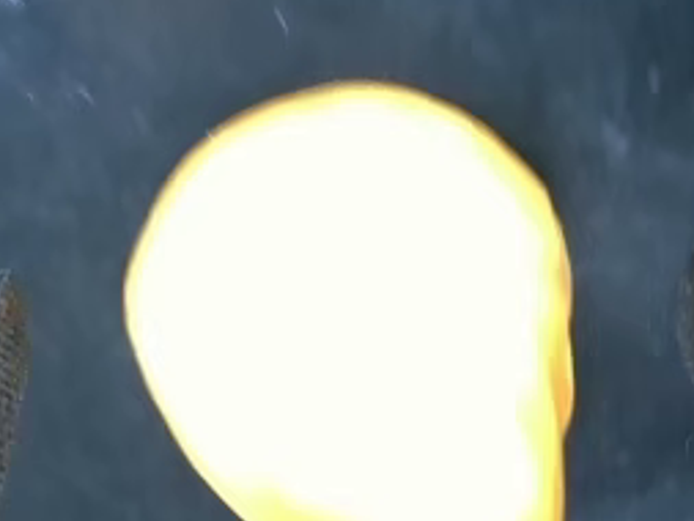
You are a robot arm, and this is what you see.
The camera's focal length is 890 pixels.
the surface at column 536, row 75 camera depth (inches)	6.1
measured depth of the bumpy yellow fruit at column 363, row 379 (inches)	4.1
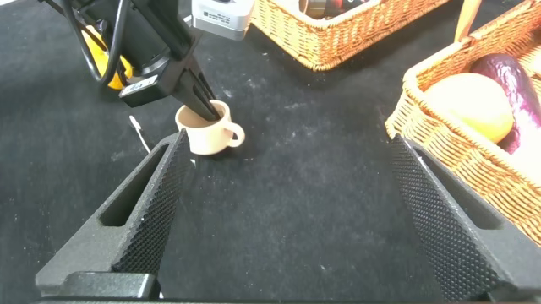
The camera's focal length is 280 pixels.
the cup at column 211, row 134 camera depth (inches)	11.1
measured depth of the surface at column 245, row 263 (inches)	9.4
